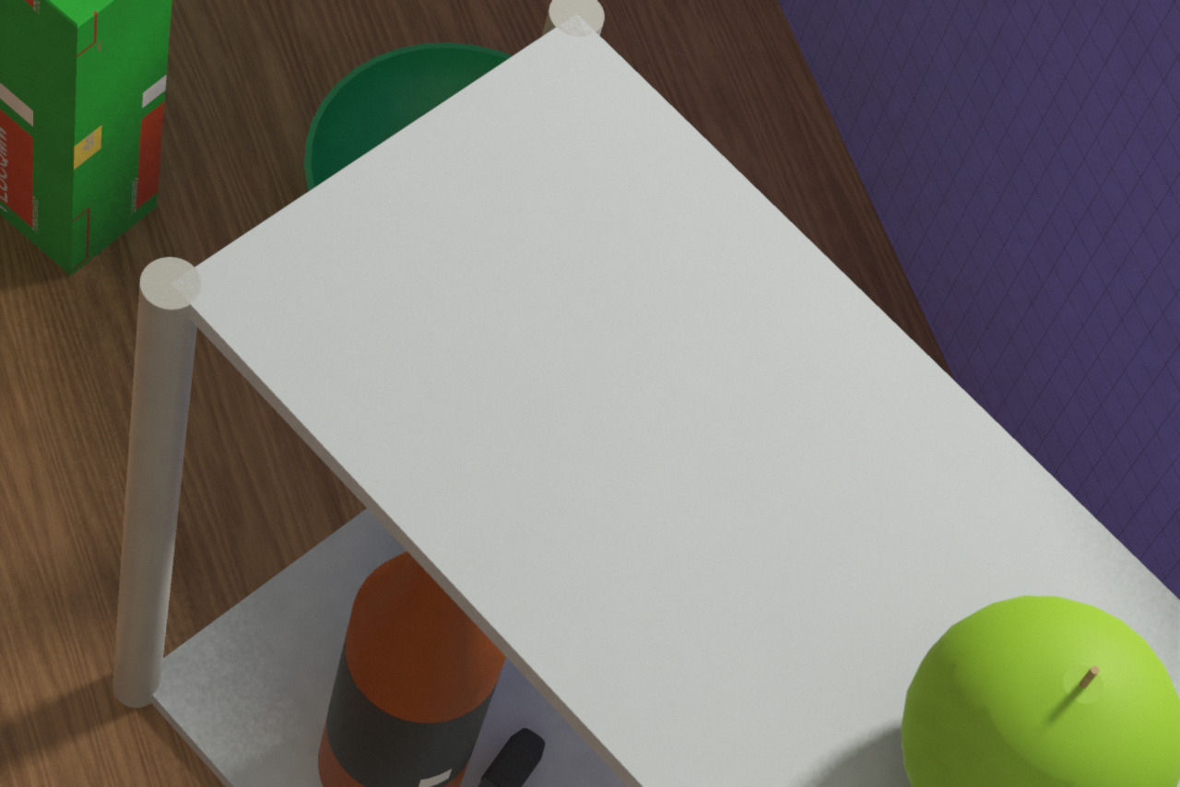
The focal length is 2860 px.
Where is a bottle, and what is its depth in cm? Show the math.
Position in the image: (407, 686)
Opposite edges: (339, 663), (490, 698)
Span in the image = sqrt((490 - 339)^2 + (698 - 663)^2) = 155 px
Physical span ≈ 5.8 cm
Depth = focal length * physical span / span in the image = 2860 * 5.8 / 155 = 107.0 cm
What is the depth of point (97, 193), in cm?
123.0
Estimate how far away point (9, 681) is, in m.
1.171
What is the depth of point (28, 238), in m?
1.273
